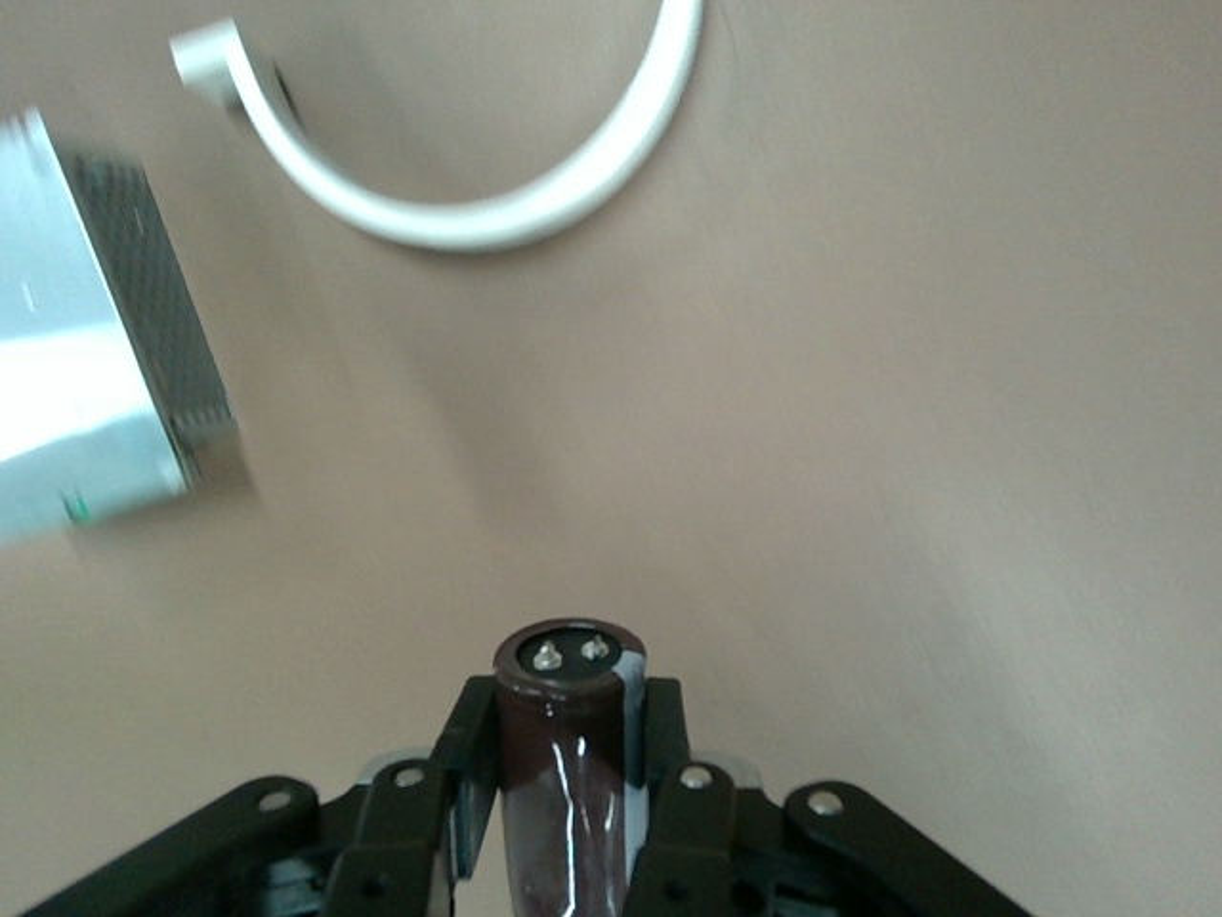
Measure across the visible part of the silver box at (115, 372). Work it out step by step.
Actual size ≈ 13.2 cm
Edges: (115, 157), (115, 512)
Size in pixels = 512 - 157 = 355 px
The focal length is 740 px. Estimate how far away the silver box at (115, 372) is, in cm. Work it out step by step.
Depth = focal length * actual size / size in pixels = 740 * 13.2 / 355 = 27.5 cm
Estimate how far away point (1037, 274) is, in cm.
24.1
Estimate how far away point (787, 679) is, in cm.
28.3
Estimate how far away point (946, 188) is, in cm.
24.0
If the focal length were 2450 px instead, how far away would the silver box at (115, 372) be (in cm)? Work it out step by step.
Depth = focal length * actual size / size in pixels = 2450 * 13.2 / 355 = 91.1 cm
